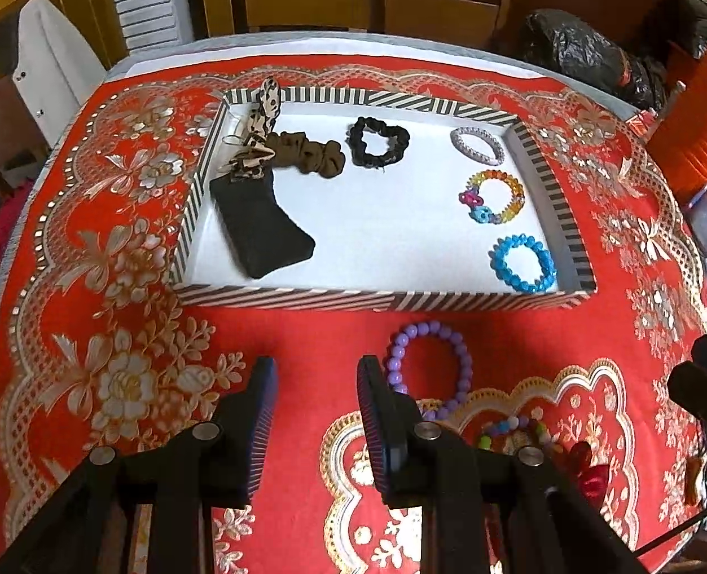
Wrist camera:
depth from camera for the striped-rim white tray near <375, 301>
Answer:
approximately 229 millimetres
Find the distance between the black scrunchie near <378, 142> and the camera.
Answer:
approximately 328 millimetres
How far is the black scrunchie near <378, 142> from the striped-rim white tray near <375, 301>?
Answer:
approximately 185 millimetres
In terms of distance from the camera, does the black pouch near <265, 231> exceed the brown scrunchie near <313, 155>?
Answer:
no
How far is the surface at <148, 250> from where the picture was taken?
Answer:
approximately 248 millimetres
